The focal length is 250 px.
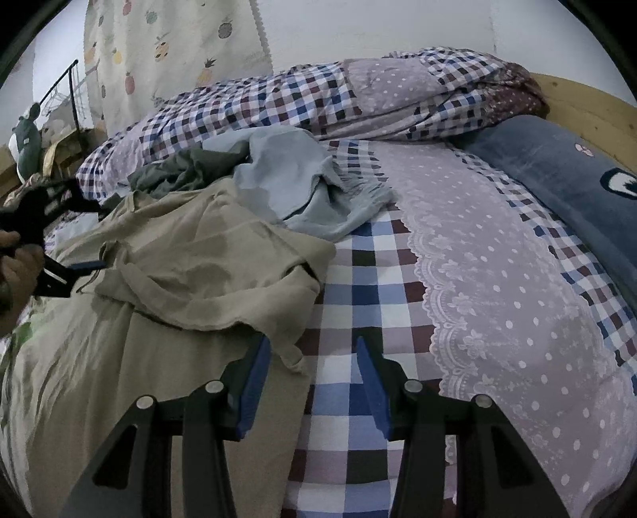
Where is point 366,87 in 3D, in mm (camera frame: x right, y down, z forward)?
(128, -470, 467)

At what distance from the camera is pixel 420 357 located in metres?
0.164

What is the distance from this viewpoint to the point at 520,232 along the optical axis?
264mm

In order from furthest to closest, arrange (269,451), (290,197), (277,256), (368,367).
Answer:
(290,197) > (277,256) > (269,451) > (368,367)

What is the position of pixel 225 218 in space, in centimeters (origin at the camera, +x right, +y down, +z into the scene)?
(-9.8, -6.4, 25.2)

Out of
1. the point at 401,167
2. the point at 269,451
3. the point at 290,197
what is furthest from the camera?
the point at 401,167

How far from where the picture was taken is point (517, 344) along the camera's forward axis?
152 mm

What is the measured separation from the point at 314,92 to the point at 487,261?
1.787ft

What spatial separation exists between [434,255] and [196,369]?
0.249 metres

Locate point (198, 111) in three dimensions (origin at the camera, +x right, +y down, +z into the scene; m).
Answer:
(-0.330, -0.469, 0.525)

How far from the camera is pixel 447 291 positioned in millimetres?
203

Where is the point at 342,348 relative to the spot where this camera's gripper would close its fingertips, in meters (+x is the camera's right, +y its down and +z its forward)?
(0.020, 0.017, 0.049)

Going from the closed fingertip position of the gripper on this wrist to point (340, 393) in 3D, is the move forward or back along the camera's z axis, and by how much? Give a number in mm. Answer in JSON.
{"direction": "forward", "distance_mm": 23}

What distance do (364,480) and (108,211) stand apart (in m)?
0.563

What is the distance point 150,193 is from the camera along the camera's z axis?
13.91 inches

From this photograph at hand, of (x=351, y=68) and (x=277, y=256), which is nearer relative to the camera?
(x=277, y=256)

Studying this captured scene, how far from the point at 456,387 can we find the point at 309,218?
218mm

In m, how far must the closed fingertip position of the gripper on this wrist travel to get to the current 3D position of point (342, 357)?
0.053

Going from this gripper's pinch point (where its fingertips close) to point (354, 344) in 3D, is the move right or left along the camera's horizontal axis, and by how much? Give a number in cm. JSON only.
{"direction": "right", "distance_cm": 2.9}

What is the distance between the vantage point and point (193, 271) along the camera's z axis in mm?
216

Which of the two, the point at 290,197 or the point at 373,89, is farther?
the point at 373,89

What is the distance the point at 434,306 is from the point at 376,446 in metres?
0.126

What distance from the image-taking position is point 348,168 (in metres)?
0.441

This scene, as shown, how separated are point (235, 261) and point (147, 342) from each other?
0.112 metres

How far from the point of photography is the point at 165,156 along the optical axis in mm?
569

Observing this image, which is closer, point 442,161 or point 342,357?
point 342,357

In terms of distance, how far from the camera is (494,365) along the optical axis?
144 mm
